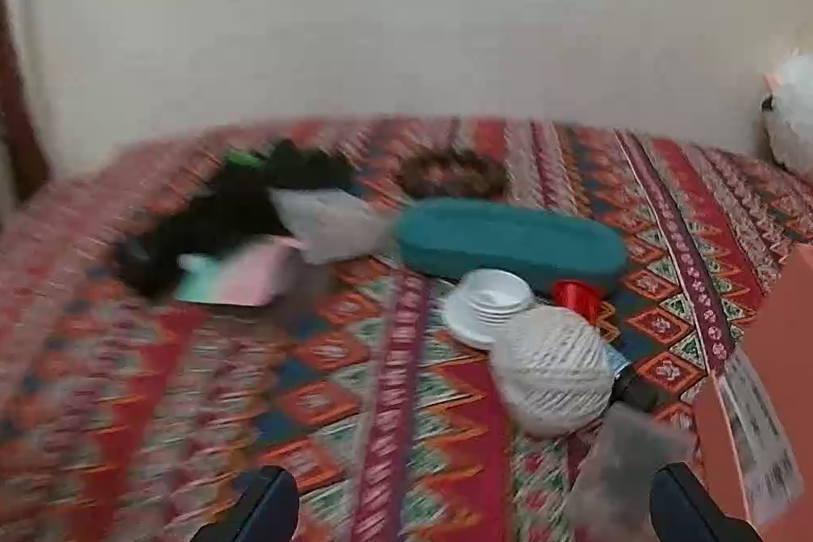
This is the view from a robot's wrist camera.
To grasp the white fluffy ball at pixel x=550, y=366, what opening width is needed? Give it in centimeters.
5.5 centimeters
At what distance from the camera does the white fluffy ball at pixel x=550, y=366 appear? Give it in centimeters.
23.2 centimeters
